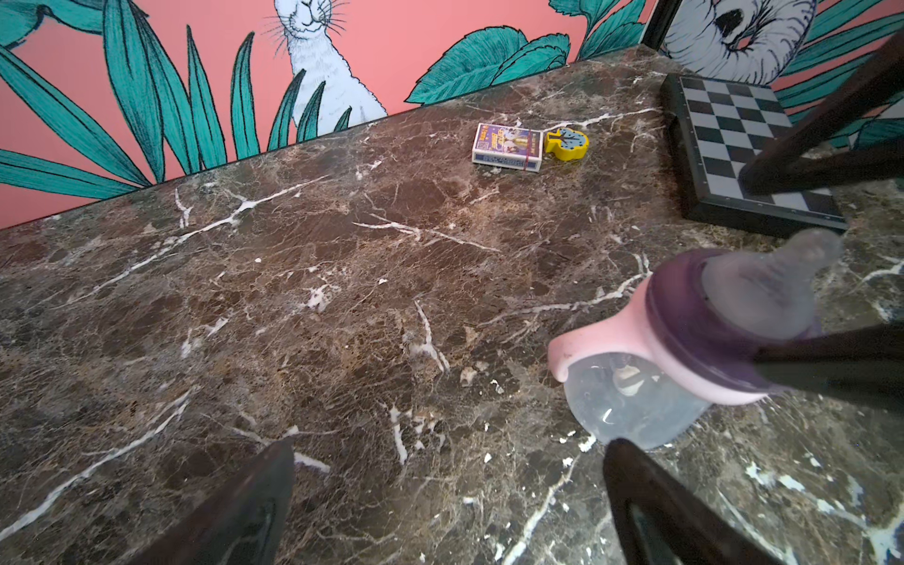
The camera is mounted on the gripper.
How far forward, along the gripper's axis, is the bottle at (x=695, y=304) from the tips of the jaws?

5.3 centimeters

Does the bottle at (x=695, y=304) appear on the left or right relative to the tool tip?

right

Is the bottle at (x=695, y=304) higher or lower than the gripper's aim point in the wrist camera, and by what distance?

1.6 centimeters up

